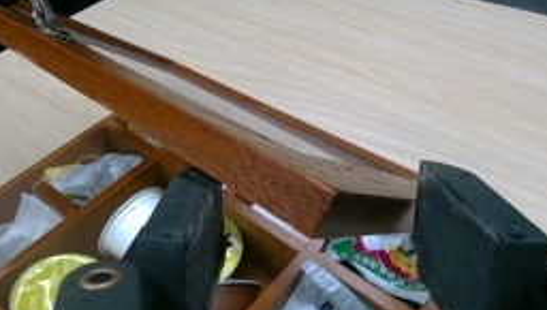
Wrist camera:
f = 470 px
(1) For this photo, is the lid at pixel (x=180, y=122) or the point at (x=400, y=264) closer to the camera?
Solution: The lid at pixel (x=180, y=122)
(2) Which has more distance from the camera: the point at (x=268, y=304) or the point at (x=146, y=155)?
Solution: The point at (x=146, y=155)
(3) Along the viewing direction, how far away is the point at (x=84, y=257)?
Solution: ~10.7 in
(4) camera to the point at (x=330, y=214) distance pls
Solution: ~3.0 in
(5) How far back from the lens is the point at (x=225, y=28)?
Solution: ~20.4 in
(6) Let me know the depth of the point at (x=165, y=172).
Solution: ~11.8 in
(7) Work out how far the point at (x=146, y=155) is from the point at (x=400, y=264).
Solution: ~7.0 in
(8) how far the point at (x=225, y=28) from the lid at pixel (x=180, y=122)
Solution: ~17.6 in
